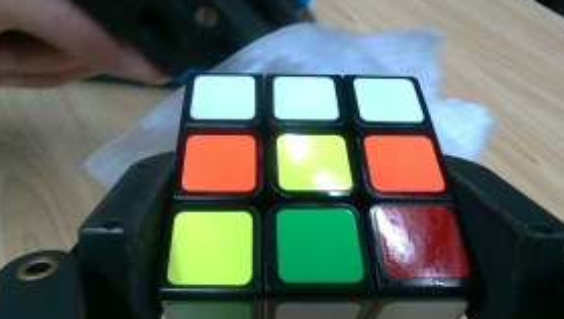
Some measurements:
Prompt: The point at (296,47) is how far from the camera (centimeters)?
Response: 11 cm

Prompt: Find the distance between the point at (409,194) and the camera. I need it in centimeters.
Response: 8 cm

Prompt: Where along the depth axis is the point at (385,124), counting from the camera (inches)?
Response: 4 in

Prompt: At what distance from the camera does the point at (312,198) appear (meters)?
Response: 0.08 m

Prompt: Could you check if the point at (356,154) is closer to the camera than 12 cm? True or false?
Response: True

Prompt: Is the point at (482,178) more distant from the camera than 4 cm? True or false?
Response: True

